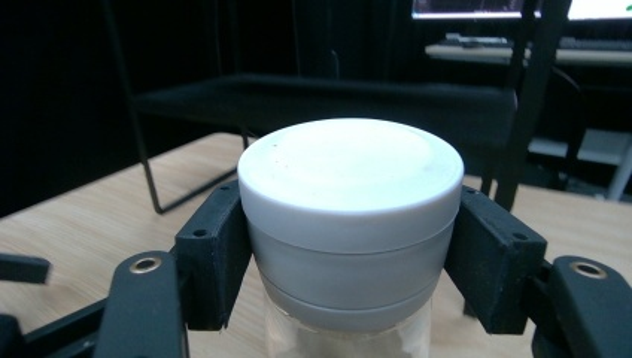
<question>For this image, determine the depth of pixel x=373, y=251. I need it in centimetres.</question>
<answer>~6.6 cm</answer>
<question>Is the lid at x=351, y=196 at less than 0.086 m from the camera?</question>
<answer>yes</answer>
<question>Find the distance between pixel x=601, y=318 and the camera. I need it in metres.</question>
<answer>~0.052 m</answer>
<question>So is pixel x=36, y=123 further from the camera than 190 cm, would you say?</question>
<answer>no</answer>
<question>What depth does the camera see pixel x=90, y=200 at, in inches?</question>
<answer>~15.6 in</answer>
